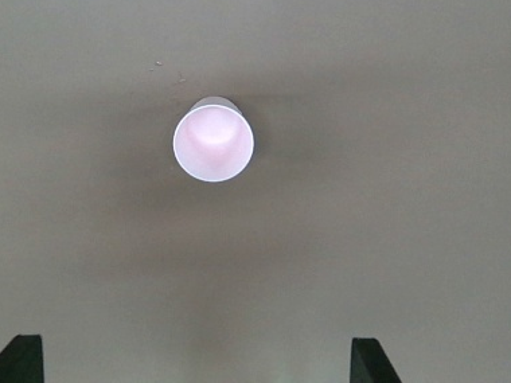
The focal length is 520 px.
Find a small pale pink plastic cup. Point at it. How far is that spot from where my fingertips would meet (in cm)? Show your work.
Where the fingertips would meet: pixel (200, 349), depth ~ 16.4 cm
Small pale pink plastic cup: pixel (211, 143), depth ~ 54.1 cm
Forward = object depth - fingertip depth = 54.1 - 16.4 = 37.7 cm
Right of the fingertips ~ -1.1 cm
Down from the fingertips ~ -7.2 cm
Distance = sqrt(forward**2 + right**2 + down**2) = sqrt(37.7**2 + (-1.1)**2 + (-7.2)**2) = 38.4 cm
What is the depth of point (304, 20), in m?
0.54
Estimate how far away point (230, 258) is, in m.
0.63
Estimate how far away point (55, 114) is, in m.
0.56
